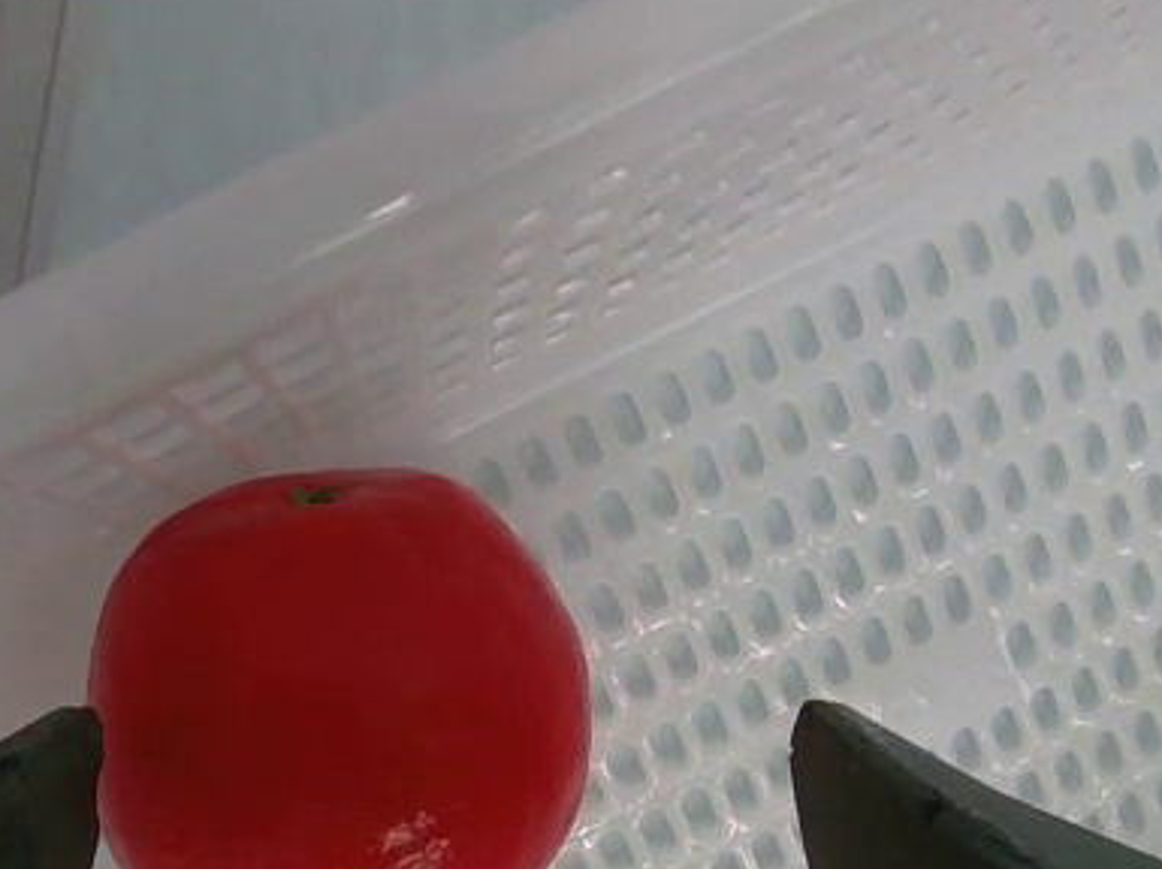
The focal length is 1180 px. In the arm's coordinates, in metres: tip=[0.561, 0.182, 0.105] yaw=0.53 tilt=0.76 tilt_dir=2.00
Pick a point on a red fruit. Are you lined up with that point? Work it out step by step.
Red fruit: pixel (336, 719)
Going straight down, the gripper lands at: (445, 731)
Gap right in the image ≈ -0.014 m
Gap up in the image ≈ 0.002 m
Image right, in the arm's axes = (cos(yaw), sin(yaw)) = (cos(0.53), sin(0.53)) = (0.863, 0.506)
Image up, in the arm's axes = (-sin(yaw), cos(yaw)) = (-0.506, 0.863)
Move = gap right × image right + gap up × image up = -0.014 × (0.863, 0.506) + 0.002 × (-0.506, 0.863) = (-0.013, -0.005) m
New position = tip + move = (0.561, 0.182) + (-0.013, -0.005) = (0.548, 0.177) m
Distance to move = √((-0.013)² + (-0.005)²) = 0.014 m
Lined up (within 0.02 m)? 0.014 < 0.02, so yes
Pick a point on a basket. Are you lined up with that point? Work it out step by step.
Basket: pixel (1054, 463)
Going straight down, the gripper lands at: (445, 731)
Gap right in the image ≈ 0.128 m
Gap up in the image ≈ 0.031 m
Image right, in the arm's axes = (cos(yaw), sin(yaw)) = (cos(0.53), sin(0.53)) = (0.863, 0.506)
Image up, in the arm's axes = (-sin(yaw), cos(yaw)) = (-0.506, 0.863)
Move = gap right × image right + gap up × image up = 0.128 × (0.863, 0.506) + 0.031 × (-0.506, 0.863) = (0.095, 0.092) m
New position = tip + move = (0.561, 0.182) + (0.095, 0.092) = (0.656, 0.274) m
Distance to move = √(0.095² + 0.092²) = 0.132 m
Lined up (within 0.02 m)? 0.132 ≥ 0.02, so no
